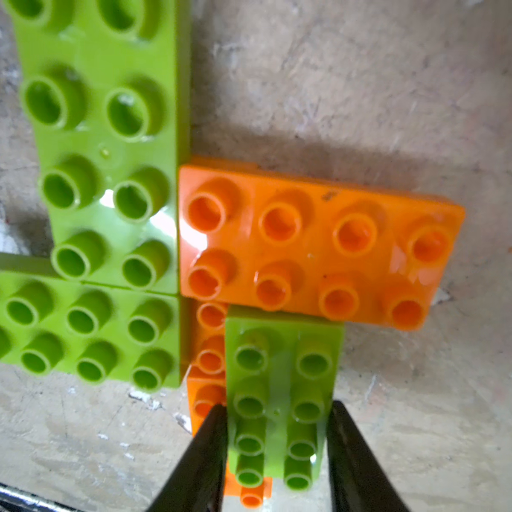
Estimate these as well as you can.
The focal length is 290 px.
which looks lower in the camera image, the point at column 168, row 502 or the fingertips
the point at column 168, row 502
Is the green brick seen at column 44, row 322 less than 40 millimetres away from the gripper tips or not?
no
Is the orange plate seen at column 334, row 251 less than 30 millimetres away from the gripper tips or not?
no
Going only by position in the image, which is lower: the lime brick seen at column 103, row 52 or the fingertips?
the fingertips
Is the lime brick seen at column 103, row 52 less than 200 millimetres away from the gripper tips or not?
yes
